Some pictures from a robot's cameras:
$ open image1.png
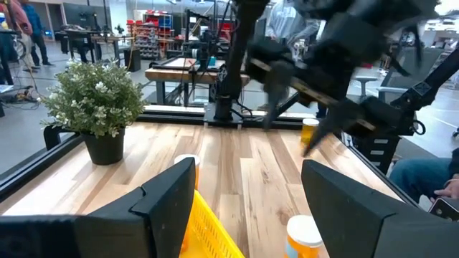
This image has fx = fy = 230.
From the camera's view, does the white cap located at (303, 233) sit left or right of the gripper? right
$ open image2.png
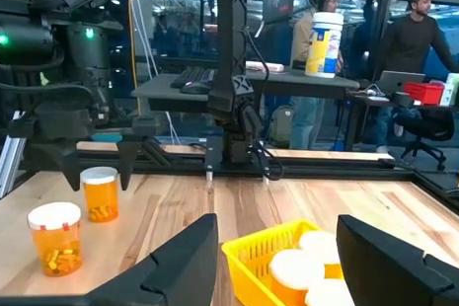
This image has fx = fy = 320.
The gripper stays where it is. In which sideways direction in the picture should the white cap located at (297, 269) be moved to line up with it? left
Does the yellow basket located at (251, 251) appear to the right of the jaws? no
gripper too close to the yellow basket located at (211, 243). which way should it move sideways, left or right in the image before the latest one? right
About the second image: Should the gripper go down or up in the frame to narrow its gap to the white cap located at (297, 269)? down
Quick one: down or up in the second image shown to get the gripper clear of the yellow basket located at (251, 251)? up
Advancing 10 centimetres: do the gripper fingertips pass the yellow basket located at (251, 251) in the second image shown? no
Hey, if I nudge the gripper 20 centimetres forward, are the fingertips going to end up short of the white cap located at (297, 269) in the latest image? no
